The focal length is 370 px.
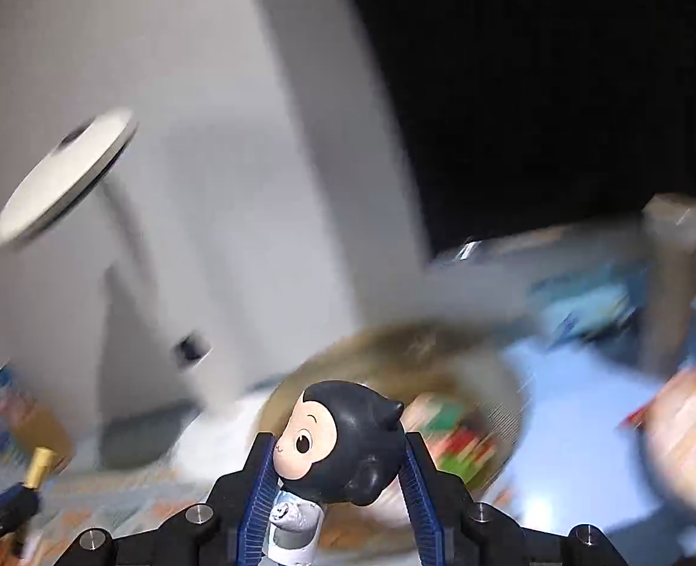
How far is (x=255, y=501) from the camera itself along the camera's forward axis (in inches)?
3.07

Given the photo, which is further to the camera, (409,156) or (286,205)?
(286,205)

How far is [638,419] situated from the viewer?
276mm

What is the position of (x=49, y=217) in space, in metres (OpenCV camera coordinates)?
(-0.211, -0.059, 0.200)

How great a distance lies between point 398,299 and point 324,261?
112 millimetres

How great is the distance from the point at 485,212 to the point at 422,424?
227 millimetres

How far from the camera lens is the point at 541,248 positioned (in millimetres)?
471

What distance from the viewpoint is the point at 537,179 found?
1.095 feet

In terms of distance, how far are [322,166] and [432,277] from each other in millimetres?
201

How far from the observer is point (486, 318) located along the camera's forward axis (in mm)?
510

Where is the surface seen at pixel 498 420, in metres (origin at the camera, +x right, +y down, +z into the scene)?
(0.159, 0.138, 0.343)

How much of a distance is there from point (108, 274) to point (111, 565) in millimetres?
499

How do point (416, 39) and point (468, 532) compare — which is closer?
point (468, 532)

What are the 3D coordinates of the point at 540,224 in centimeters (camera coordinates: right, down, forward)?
(20.2, -6.9, 35.1)

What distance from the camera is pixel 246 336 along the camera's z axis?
499 millimetres

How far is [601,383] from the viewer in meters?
0.35

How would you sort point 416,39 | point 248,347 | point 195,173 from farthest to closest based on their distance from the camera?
point 248,347 > point 195,173 > point 416,39

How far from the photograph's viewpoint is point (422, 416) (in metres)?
0.37

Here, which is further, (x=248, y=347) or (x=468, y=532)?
(x=248, y=347)

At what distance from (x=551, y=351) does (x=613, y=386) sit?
0.10 metres

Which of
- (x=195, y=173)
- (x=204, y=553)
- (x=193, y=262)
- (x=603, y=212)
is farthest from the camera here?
(x=193, y=262)

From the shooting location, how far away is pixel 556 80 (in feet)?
0.96

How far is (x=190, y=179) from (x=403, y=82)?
0.27 meters
